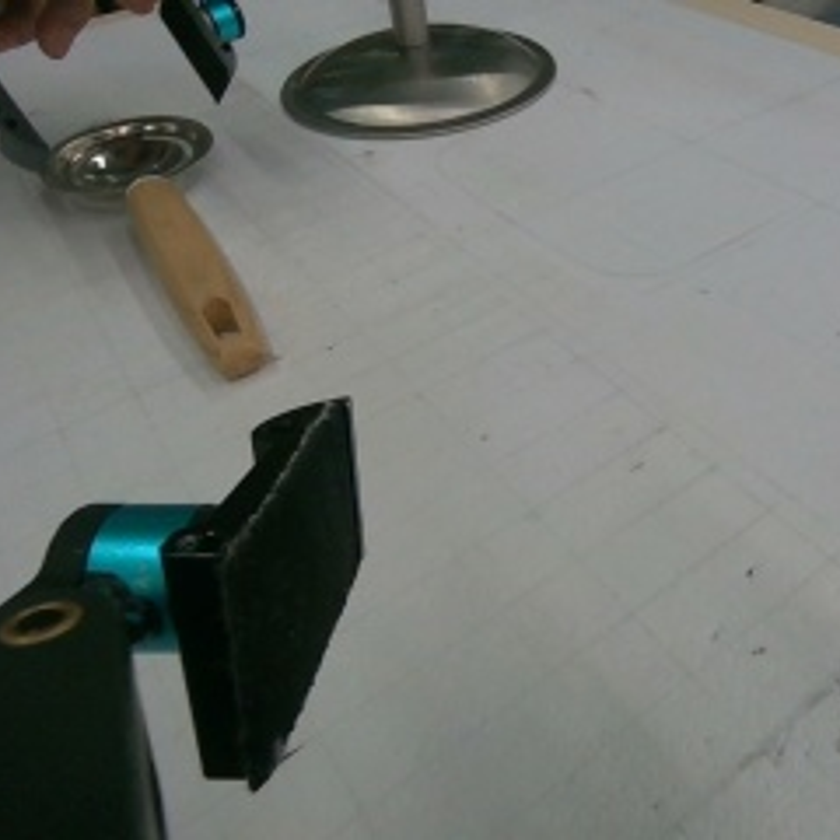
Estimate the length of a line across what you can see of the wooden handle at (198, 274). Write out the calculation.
Actual span ≈ 2.1 cm
Opposite edges: (170, 290), (225, 260)
Span in pixels = √((225 - 170)² + (290 - 260)²) = 63 px
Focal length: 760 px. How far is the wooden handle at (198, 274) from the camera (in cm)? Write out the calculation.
Distance = focal length · actual span / span in pixels = 760 · 2.1 / 63 = 25.3 cm
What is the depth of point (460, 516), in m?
0.201
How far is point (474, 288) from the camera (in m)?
0.273
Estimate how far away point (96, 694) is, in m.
0.054
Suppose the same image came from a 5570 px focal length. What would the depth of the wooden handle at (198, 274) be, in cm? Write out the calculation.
Distance = focal length · actual span / span in pixels = 5570 · 2.1 / 63 = 185.7 cm
